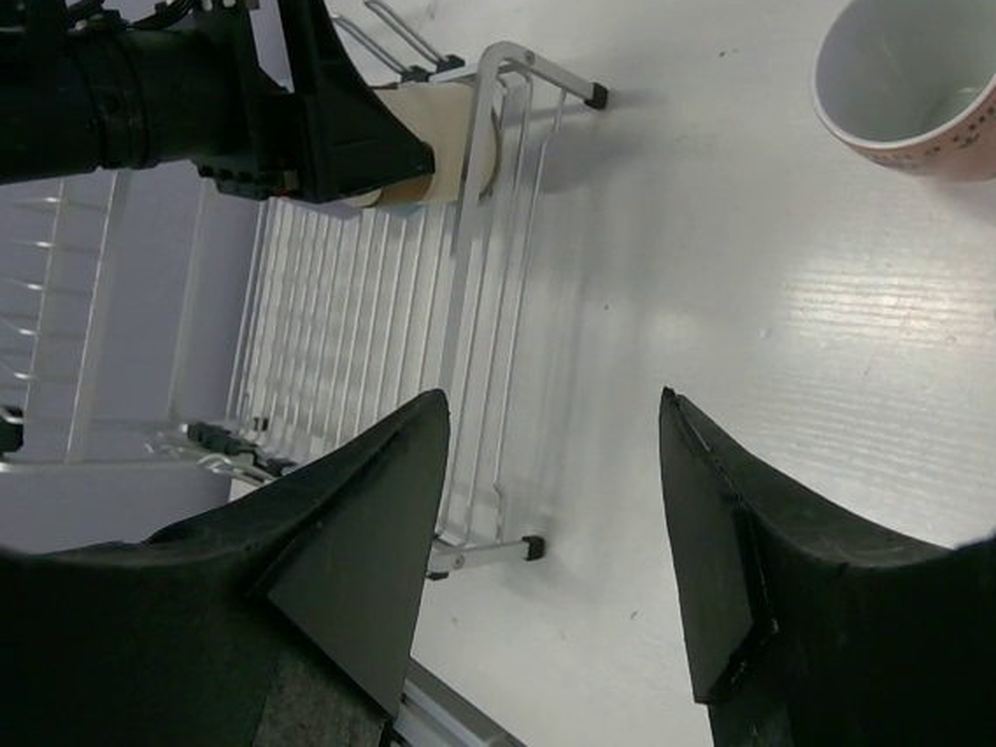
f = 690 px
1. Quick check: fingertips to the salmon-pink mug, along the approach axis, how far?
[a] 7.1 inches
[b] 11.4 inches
a
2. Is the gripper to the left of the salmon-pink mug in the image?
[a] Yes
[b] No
a
